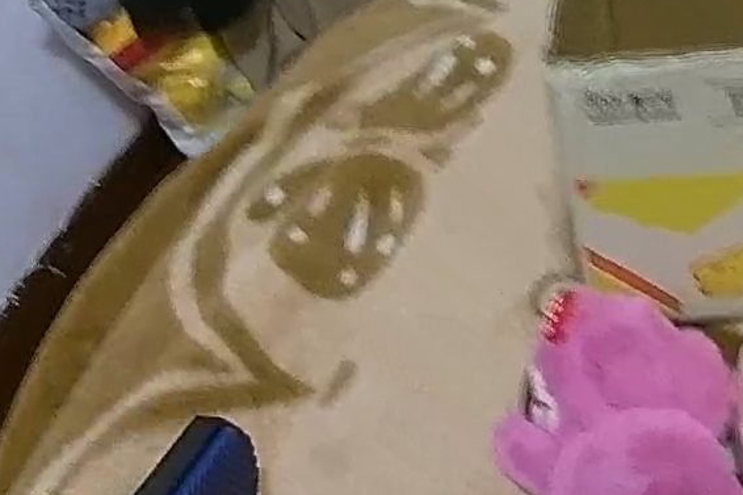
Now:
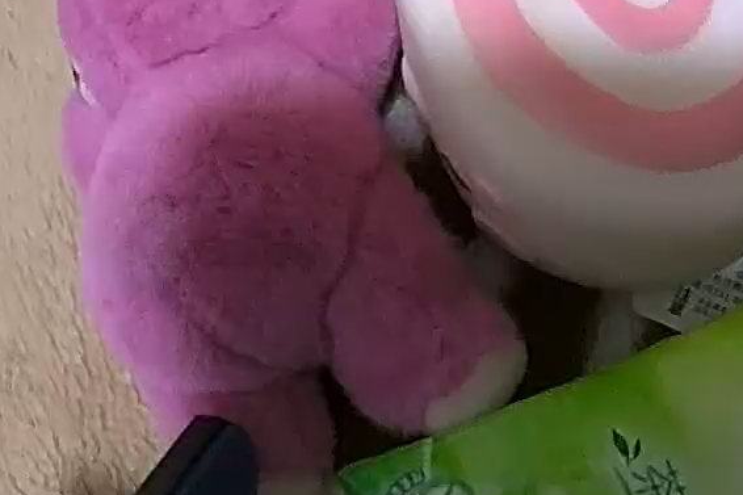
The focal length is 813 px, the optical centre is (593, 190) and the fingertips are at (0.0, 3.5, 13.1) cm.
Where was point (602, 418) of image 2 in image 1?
out of view
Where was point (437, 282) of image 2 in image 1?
out of view
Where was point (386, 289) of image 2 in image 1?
out of view
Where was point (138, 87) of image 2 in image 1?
[604, 415]
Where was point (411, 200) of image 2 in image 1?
[742, 493]
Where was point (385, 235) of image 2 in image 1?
out of view
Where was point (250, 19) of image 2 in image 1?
[666, 390]
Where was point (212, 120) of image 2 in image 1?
[649, 443]
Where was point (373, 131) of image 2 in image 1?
[728, 453]
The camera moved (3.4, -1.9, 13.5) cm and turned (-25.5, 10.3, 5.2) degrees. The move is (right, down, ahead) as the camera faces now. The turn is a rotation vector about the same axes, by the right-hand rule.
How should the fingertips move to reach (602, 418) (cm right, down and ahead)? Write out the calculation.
Same point in image 1: out of view, so can't triangulate
Estimated depth ≈ 11.0 cm
Right of the camera = (x - centre x) · depth / focal length = (602 - 593) · 11.0 / 813 = 0.1 cm
Down from the camera = (y - centre y) · depth / focal length = (418 - 190) · 11.0 / 813 = 3.1 cm
From the fingertips = (right, down, depth) - fingertips = (0.1, 3.1, 11.0) - (0.0, 3.5, 13.1) = (0.1, -0.4, -2.1) cm
Between the fingers? yes
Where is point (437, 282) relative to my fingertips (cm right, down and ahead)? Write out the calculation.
Same point in image 1: out of view, so can't triangulate
Estimated depth ≈ 12.1 cm
Right of the camera = (x - centre x) · depth / focal length = (437 - 593) · 12.1 / 813 = -2.3 cm
Down from the camera = (y - centre y) · depth / focal length = (282 - 190) · 12.1 / 813 = 1.4 cm
From the fingertips = (right, down, depth) - fingertips = (-2.3, 1.4, 12.1) - (0.0, 3.5, 13.1) = (-2.3, -2.1, -1.0) cm
Between the fingers? no
